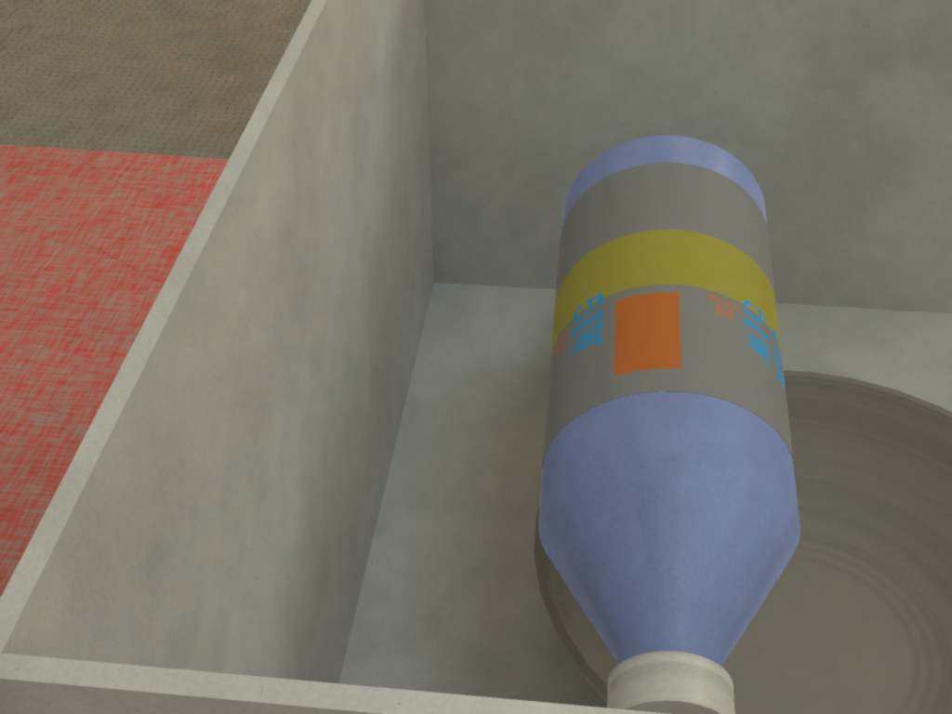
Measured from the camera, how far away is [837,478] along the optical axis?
47.8 centimetres

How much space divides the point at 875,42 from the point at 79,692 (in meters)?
0.44

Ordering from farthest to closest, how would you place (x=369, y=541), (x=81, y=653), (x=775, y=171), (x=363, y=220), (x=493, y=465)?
1. (x=775, y=171)
2. (x=493, y=465)
3. (x=369, y=541)
4. (x=363, y=220)
5. (x=81, y=653)

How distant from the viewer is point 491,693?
0.43m

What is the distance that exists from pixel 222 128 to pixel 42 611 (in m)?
2.27

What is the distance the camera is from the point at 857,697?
1.379 feet

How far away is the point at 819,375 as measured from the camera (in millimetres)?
477

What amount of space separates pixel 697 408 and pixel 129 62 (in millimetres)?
2478

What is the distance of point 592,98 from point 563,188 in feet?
0.15

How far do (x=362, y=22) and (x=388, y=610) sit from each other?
0.21m

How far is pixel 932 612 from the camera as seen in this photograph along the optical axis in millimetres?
445

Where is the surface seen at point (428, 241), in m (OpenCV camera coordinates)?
(-0.022, -0.054, 0.583)

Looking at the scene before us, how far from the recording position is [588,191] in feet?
1.33

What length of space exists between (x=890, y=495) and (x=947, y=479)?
22 mm

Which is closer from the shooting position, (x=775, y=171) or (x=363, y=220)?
(x=363, y=220)

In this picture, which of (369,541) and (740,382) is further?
(369,541)

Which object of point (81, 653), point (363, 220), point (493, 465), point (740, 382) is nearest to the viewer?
point (81, 653)

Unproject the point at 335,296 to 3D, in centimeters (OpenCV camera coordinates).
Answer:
(-4.3, -1.9, 38.3)

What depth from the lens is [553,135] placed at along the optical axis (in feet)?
1.82

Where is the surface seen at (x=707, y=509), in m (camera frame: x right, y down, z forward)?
(0.057, 0.037, 0.308)

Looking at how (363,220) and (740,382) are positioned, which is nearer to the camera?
(740,382)

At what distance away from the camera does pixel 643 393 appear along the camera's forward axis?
32.7cm

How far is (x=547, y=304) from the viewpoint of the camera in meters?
0.60
